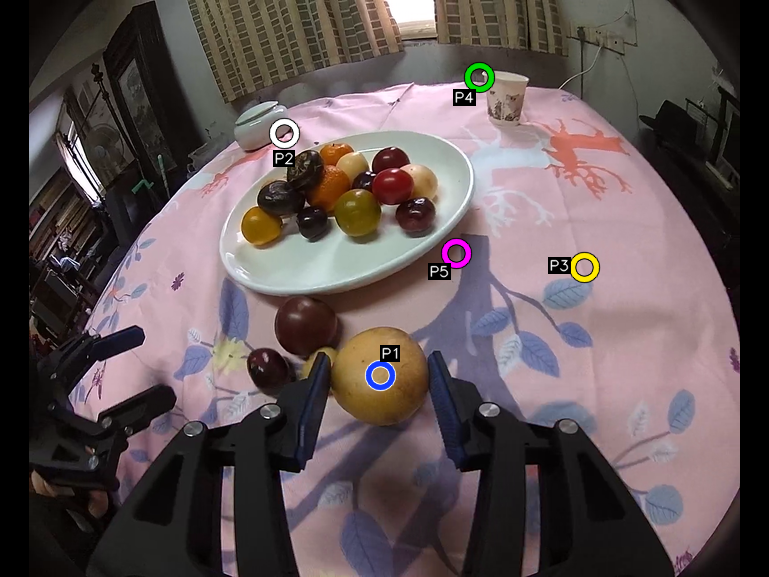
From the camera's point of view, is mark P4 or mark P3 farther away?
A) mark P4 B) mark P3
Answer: A)
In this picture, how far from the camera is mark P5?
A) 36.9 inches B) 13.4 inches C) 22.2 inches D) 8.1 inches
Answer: D)
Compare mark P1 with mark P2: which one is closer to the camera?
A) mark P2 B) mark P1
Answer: B)
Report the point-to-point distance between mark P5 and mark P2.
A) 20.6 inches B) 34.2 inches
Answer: A)
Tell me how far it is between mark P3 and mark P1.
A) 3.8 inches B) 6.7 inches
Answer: B)
